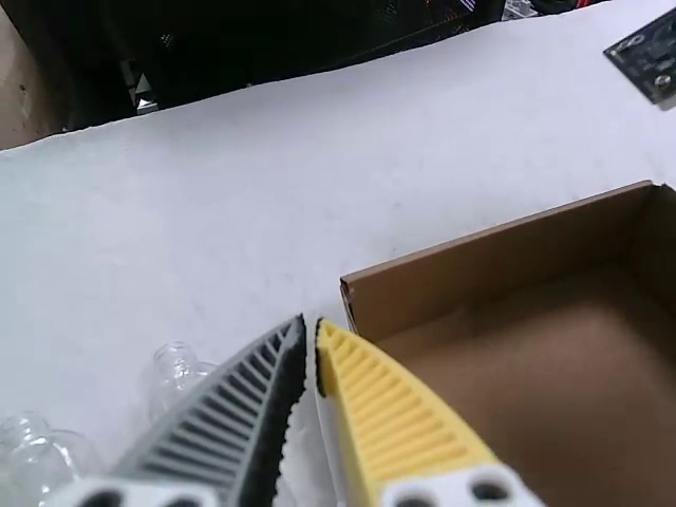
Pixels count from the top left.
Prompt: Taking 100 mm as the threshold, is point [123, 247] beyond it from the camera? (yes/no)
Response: Yes.

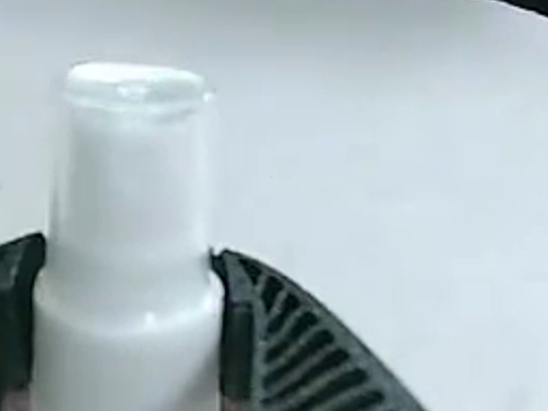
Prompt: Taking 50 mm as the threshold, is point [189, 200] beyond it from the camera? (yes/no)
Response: Yes.

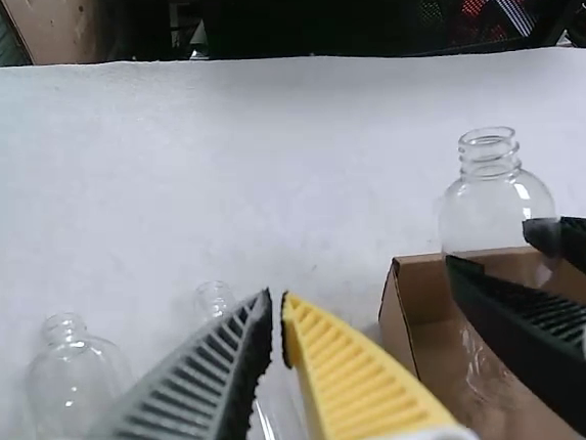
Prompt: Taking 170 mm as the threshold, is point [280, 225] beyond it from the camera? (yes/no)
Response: Yes.

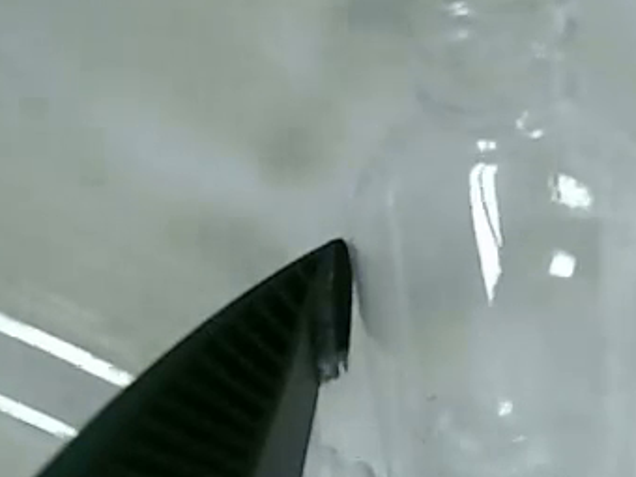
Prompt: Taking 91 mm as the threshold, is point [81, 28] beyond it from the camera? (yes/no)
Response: Yes.

